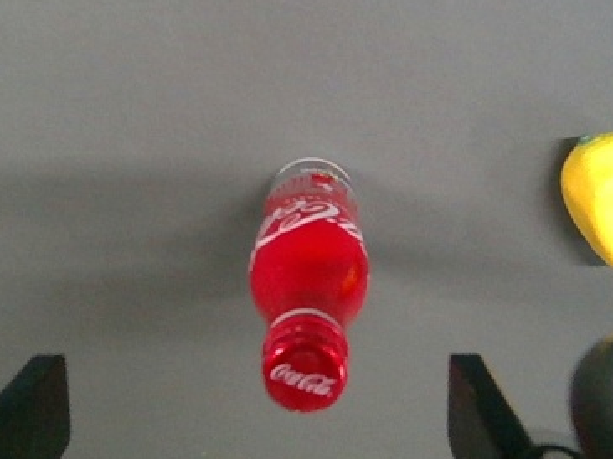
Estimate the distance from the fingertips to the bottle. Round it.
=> 8 cm
